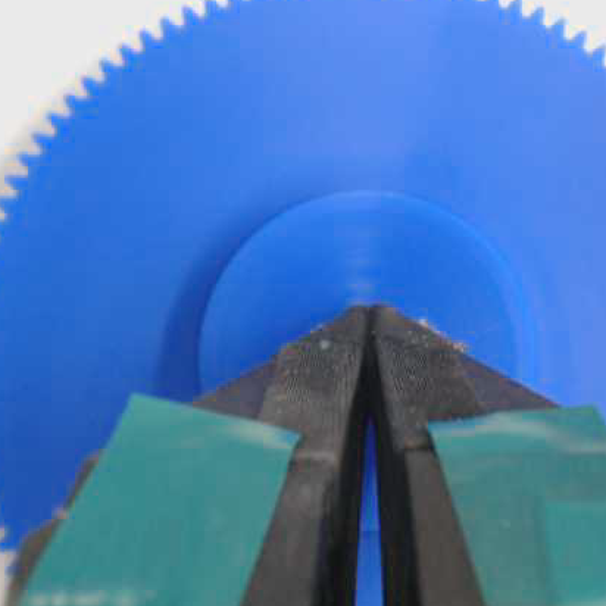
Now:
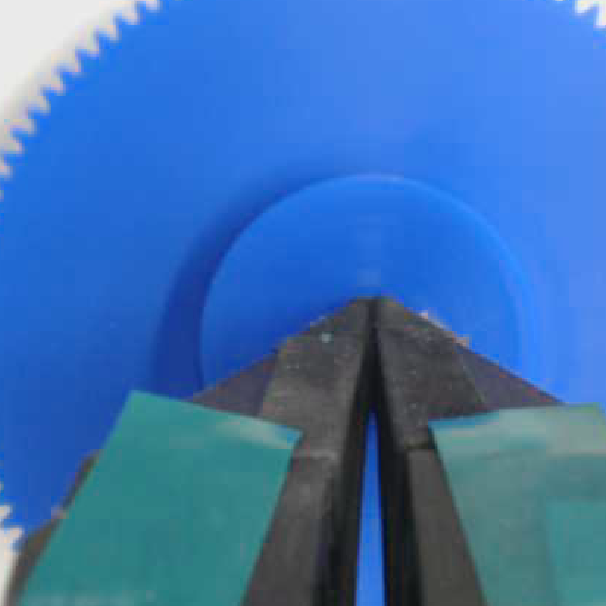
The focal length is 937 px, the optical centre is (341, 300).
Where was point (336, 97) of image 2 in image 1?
hidden
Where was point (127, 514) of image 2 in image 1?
on the gripper
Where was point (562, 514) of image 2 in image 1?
on the gripper
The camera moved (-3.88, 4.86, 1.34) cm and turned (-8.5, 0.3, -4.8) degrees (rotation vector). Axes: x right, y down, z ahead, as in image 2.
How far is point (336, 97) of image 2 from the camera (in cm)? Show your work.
Same point in image 1: hidden, so can't triangulate
Depth ≈ 16.4 cm
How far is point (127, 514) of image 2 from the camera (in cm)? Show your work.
Same point in image 1: it moves with the camera, so can't triangulate
Depth ≈ 7.2 cm
